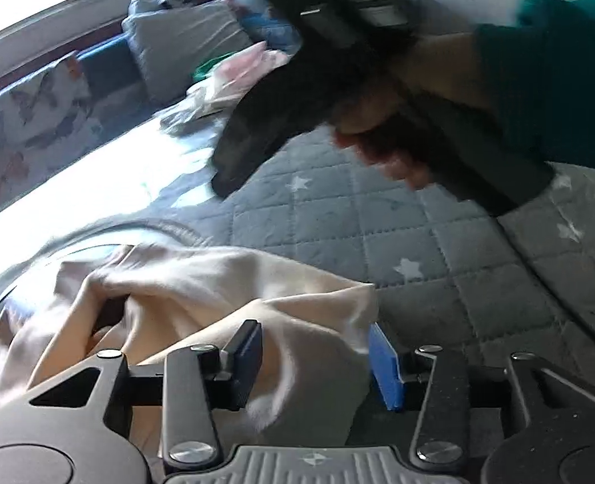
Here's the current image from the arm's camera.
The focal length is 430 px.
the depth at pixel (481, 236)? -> 278 millimeters
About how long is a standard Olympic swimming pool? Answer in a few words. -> 50 metres
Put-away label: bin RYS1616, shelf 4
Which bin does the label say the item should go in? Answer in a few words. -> Bin RYS1616
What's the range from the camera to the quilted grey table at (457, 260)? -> 266 millimeters
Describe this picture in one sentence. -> A gripper with two jaws faces a crumpled piece of cloth on a quilted surface, while a person's hand holds a dark handheld device with a cord above it.
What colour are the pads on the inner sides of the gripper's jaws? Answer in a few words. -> Blue
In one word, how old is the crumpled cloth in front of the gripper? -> Unknown
